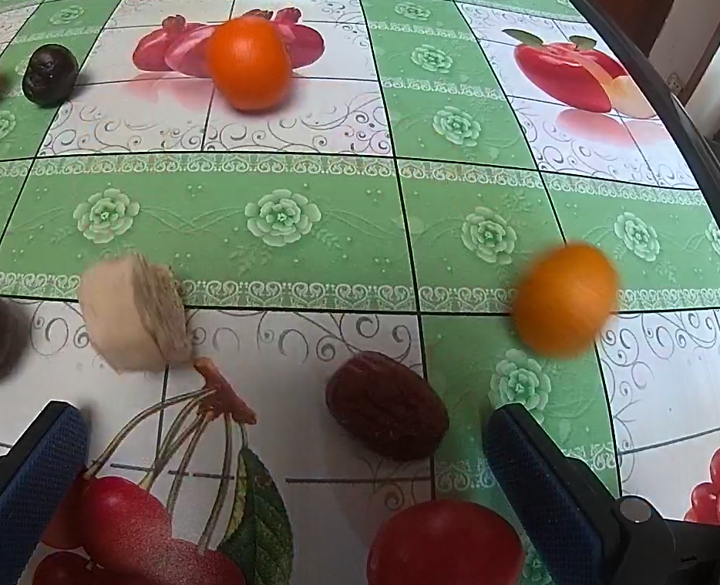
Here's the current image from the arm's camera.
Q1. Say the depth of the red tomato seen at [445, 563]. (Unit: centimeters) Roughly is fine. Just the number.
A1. 8

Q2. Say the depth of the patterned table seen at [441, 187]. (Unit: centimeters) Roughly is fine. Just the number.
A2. 16

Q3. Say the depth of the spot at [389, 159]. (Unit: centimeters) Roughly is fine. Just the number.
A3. 16

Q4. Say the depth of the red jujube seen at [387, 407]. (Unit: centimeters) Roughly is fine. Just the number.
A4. 10

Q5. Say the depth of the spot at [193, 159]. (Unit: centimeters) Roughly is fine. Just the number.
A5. 15

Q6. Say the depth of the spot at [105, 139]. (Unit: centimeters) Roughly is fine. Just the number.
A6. 15

